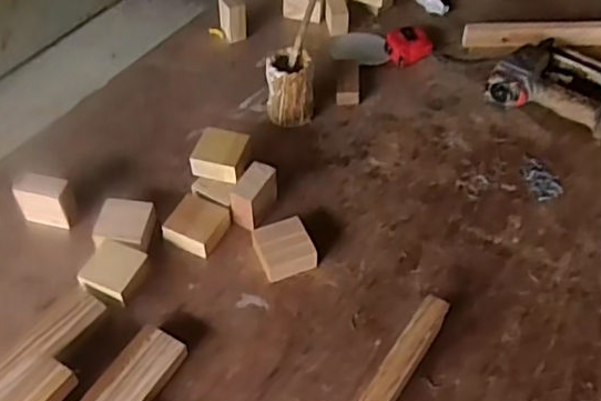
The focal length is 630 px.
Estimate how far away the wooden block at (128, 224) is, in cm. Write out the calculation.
Edge pixels: (94, 226), (155, 226)
Physical span ≈ 7.7 cm
Span in pixels = 155 - 94 = 61 px
Distance = focal length * physical span / span in pixels = 630 * 7.7 / 61 = 79.5 cm
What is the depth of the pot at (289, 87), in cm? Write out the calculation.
Edge pixels: (289, 47), (292, 127)
Physical span ≈ 11.4 cm
Span in pixels = sqrt((292 - 289)^2 + (127 - 47)^2) = 80 px
Distance = focal length * physical span / span in pixels = 630 * 11.4 / 80 = 89.8 cm
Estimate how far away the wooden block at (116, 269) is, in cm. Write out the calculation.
Edge pixels: (90, 256), (140, 283)
Physical span ≈ 6.7 cm
Span in pixels = sqrt((140 - 90)^2 + (283 - 256)^2) = 57 px
Distance = focal length * physical span / span in pixels = 630 * 6.7 / 57 = 74.1 cm
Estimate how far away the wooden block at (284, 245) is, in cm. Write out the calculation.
Edge pixels: (258, 258), (311, 239)
Physical span ≈ 6.9 cm
Span in pixels = sqrt((311 - 258)^2 + (258 - 239)^2) = 56 px
Distance = focal length * physical span / span in pixels = 630 * 6.9 / 56 = 77.6 cm
